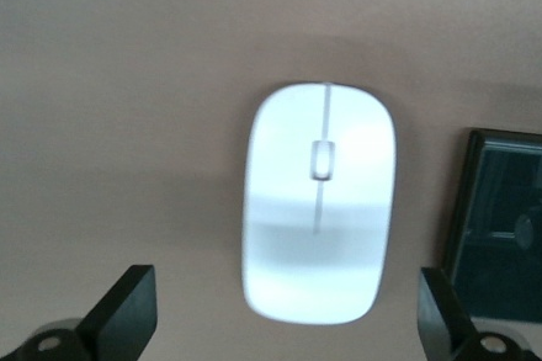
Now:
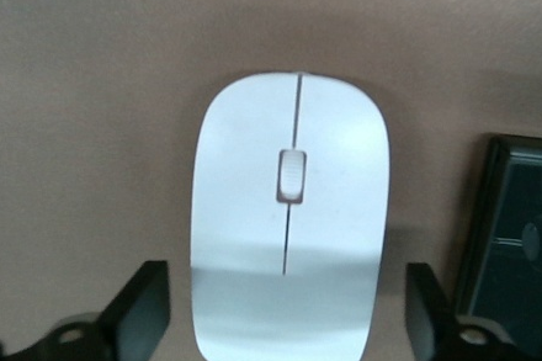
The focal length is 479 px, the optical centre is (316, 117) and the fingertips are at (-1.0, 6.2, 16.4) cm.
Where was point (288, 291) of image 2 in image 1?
[317, 247]
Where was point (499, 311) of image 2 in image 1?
[477, 267]
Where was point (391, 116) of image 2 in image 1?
[396, 115]
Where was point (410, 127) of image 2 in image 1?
[410, 123]
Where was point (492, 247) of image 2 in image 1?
[470, 216]
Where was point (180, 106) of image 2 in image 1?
[232, 109]
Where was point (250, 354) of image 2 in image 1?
[286, 301]
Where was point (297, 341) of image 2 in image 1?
[323, 287]
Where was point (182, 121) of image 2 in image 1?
[234, 120]
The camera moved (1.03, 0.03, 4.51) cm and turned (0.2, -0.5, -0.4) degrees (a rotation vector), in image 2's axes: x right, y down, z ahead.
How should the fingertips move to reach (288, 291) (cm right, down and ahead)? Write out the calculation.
Same point in image 1: (317, 247)
Lens distortion: small
Without the rotation = (317, 247) rotated by (-0.2, 0.5, 0.4) degrees = (320, 249)
Shift in y = 249 - 291 = -42 px
Pixels from centre = 249 - 117 = 132 px
Depth = (focal length × move down - pixels from centre × move ahead) / shift = (479 × 0.03 - 132 × 4.51) / (-42) = (14.37 - 595.32) / (-42) = -580.95 / (-42) = 13.8 cm
Right of the camera = (x - centre x) × depth / focal length = (288 - 316) × 13.8 / 479 = -0.8 cm
Down from the camera = (y - centre y) × depth / focal length = (291 - 117) × 13.8 / 479 = 5.0 cm
From the fingertips = (right, down, depth) - fingertips = (-0.8, 5.0, 13.8) - (-1.0, 6.2, 16.4) = (0.2, -1.2, -2.6) cm
Would closing now pinch that exact spot? maybe
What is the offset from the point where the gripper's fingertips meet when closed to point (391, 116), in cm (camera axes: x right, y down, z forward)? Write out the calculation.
Same point in image 1: (396, 115)
Lens distortion: small
Without the rotation = (396, 115) rotated by (-0.2, 0.5, 0.4) degrees = (400, 117)
Shift in x = 400 - 391 = 9 px, too small to triangulate
Depth by eye ≈ 14.7 cm
Right of the camera = (x - centre x) × depth / focal length = (391 - 316) × 14.7 / 479 = 2.3 cm
Down from the camera = (y - centre y) × depth / focal length = (116 - 117) × 14.7 / 479 = 0.0 cm
From the fingertips = (right, down, depth) - fingertips = (2.3, 0.0, 14.7) - (-1.0, 6.2, 16.4) = (3.3, -6.2, -1.7) cm
Would closing now pinch that exact spot? no
